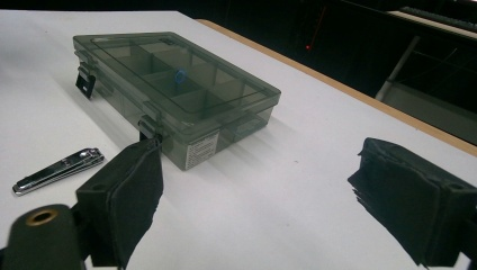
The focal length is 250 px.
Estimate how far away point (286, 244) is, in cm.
17.6
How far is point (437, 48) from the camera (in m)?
1.38
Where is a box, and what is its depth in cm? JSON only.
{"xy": [168, 71], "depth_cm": 25.9}
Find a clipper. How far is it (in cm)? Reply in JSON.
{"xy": [87, 158], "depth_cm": 18.8}
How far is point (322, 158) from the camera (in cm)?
26.5
